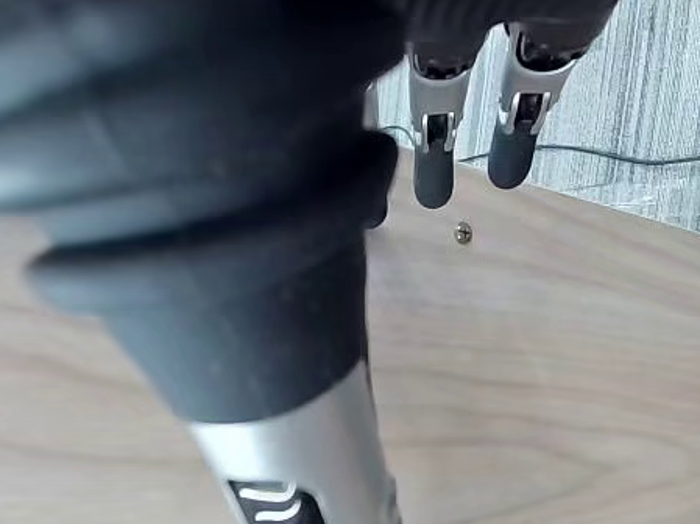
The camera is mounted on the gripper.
What distance is the spot at (629, 493) from the camera at (m)?

0.210 m or so.

Work out how far the spot at (205, 442) is from the camera's viewpoint. Answer in m.

The depth is 0.064 m.

Of the two, the spot at (145, 139) and the spot at (67, 418), which is closest to the camera?

The closer one is the spot at (145, 139).

Checking: how far is the spot at (253, 502) from my camera right now (m)?

The camera is 0.066 m from the spot at (253, 502).

Under 0.3 m from the camera, the spot at (456, 109)? Answer yes or no.

yes

Give me the direct distance from the spot at (583, 504) to the spot at (629, 493). Answer in m.

They're about 0.033 m apart.

